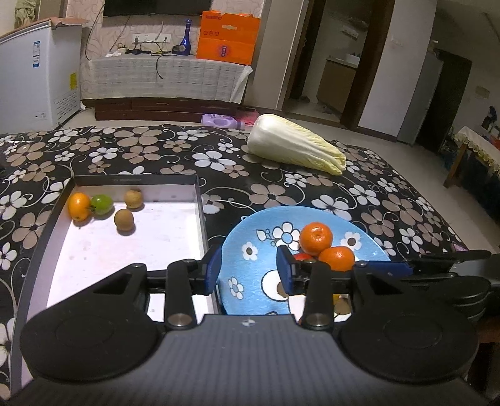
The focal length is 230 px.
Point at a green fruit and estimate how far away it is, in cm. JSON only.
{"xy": [101, 203], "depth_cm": 24.3}
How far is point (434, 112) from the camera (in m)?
2.756
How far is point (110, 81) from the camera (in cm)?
135.3
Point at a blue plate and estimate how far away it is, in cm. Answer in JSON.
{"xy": [250, 289], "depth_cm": 21.8}
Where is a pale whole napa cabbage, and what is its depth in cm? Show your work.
Location: (275, 138)
Opposite edges: (293, 164), (305, 128)
Size in the image = √((305 − 293)² + (164 − 128)²) = 38 px
Actual size ≈ 7.4 cm
Depth = focal length × actual size ÷ size in the image = 230 × 7.4 ÷ 38 = 44.8 cm
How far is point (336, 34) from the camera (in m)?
2.710
